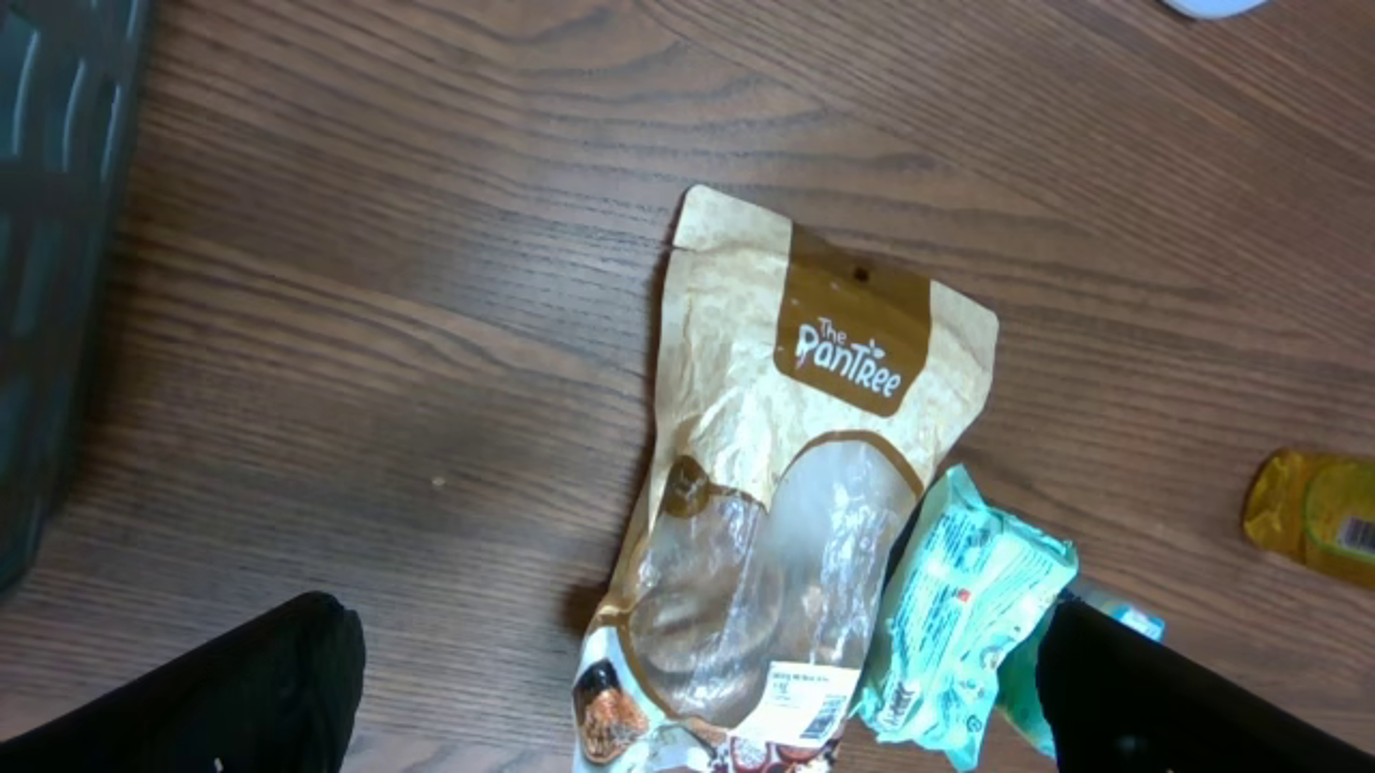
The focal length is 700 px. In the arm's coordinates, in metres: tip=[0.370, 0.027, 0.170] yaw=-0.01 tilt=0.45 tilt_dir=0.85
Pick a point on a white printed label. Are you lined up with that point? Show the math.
White printed label: pixel (795, 718)
Going straight down, the gripper lands at: (547, 419)
Error right in the image: about 0.090 m
Error up in the image: about -0.116 m
Image right, in the arm's axes = (cos(yaw), sin(yaw)) = (cos(-0.01), sin(-0.01)) = (1.000, -0.010)
Image up, in the arm's axes = (-sin(yaw), cos(yaw)) = (0.010, 1.000)
Move = error right * image right + error up * image up = 0.090 * (1.000, -0.010) + (-0.116) * (0.010, 1.000) = (0.089, -0.117) m
New position = tip + move = (0.370, 0.027) + (0.089, -0.117) = (0.459, -0.090) m
Distance to move = sqrt(0.089^2 + (-0.117)^2) = 0.147 m
Lined up (within 0.02 m)? 0.147 >= 0.02, so no
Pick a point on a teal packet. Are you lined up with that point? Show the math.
Teal packet: pixel (980, 578)
Going straight down, the gripper lands at: (547, 419)
Error right in the image: about 0.177 m
Error up in the image: about -0.070 m
Image right, in the arm's axes = (cos(yaw), sin(yaw)) = (cos(-0.01), sin(-0.01)) = (1.000, -0.010)
Image up, in the arm's axes = (-sin(yaw), cos(yaw)) = (0.010, 1.000)
Move = error right * image right + error up * image up = 0.177 * (1.000, -0.010) + (-0.070) * (0.010, 1.000) = (0.176, -0.072) m
New position = tip + move = (0.370, 0.027) + (0.176, -0.072) = (0.546, -0.045) m
Distance to move = sqrt(0.176^2 + (-0.072)^2) = 0.190 m
Lined up (within 0.02 m)? 0.190 >= 0.02, so no
